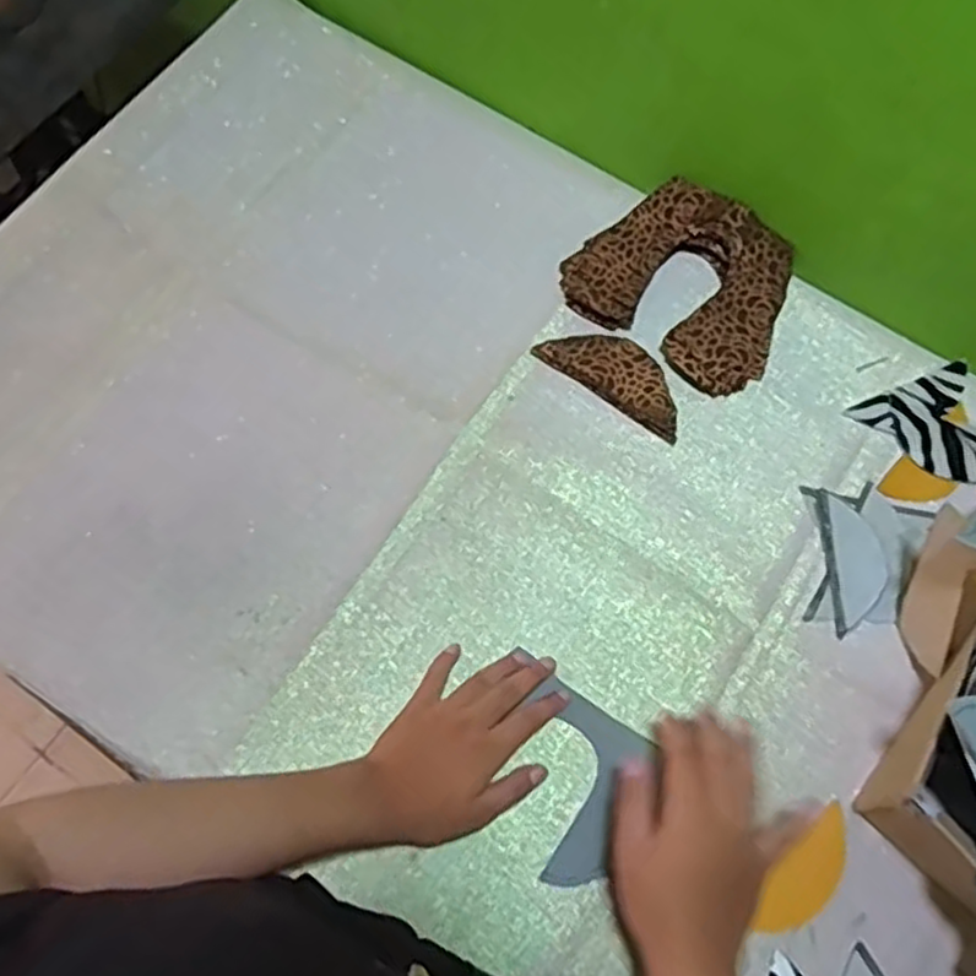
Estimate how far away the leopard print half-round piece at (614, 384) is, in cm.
67.6
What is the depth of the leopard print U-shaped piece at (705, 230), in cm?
69.4
